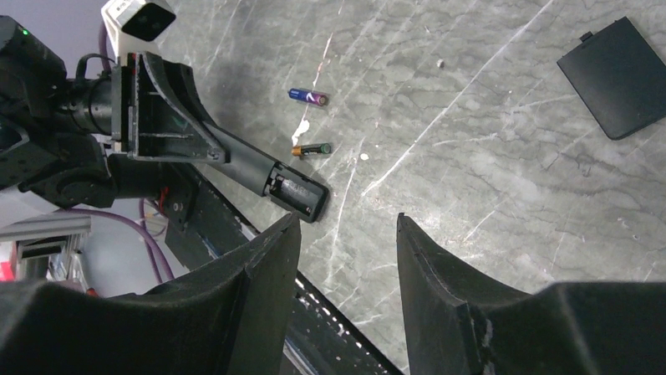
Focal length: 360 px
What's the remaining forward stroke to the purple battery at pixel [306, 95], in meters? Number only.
0.189
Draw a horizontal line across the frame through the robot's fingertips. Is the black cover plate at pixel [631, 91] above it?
yes
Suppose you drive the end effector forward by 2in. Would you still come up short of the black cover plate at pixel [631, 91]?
yes
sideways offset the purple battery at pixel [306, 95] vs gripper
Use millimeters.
left 45
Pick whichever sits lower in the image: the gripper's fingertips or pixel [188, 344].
pixel [188, 344]
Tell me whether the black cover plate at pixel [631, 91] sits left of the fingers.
no
